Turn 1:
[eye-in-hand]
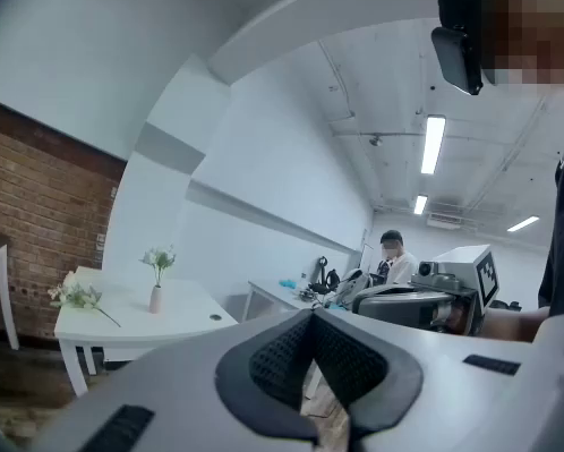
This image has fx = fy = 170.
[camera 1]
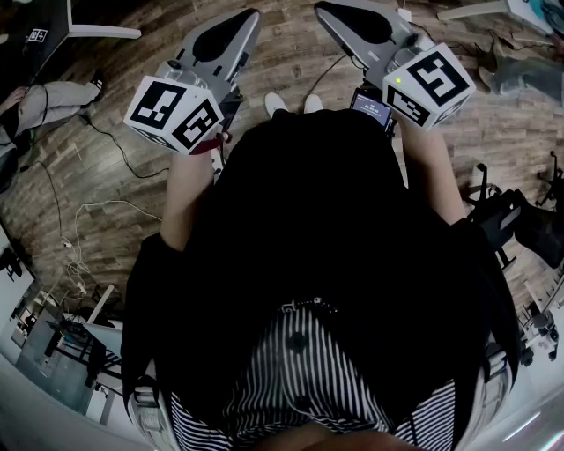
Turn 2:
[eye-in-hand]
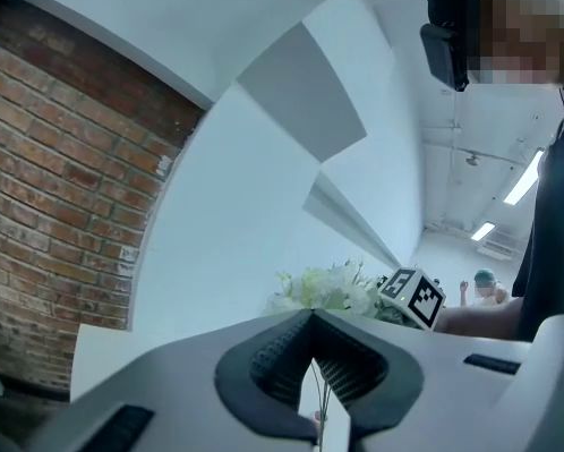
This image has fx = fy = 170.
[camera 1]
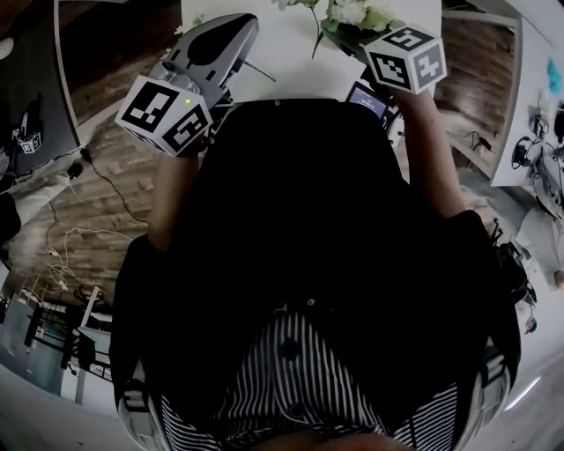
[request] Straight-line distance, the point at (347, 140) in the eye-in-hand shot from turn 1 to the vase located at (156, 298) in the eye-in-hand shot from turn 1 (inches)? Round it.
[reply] Estimated: 122 inches.
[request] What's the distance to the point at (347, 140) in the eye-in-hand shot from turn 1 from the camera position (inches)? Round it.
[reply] The point at (347, 140) in the eye-in-hand shot from turn 1 sits about 102 inches away.
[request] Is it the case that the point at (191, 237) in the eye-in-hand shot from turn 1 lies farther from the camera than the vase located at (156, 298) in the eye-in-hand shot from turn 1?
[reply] yes
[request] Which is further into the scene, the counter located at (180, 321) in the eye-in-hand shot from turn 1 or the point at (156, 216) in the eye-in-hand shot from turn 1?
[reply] My answer is the point at (156, 216) in the eye-in-hand shot from turn 1.
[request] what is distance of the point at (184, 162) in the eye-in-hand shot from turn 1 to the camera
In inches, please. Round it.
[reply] 41 inches.
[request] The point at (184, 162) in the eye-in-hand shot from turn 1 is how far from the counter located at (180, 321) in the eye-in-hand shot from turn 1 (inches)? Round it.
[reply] That's roughly 36 inches.
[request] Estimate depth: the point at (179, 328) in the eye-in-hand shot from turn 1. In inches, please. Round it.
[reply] The camera is 25 inches from the point at (179, 328) in the eye-in-hand shot from turn 1.
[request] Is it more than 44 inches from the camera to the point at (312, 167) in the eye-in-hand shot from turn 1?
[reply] yes
